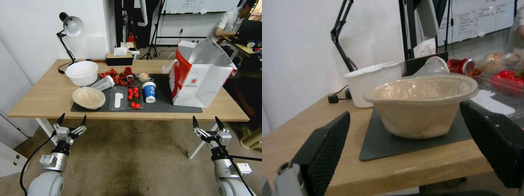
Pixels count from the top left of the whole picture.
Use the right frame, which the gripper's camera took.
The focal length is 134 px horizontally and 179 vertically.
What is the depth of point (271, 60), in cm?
77.0
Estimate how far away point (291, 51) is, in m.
0.765
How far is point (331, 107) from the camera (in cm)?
54.0
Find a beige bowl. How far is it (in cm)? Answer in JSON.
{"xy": [420, 106], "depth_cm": 18.3}
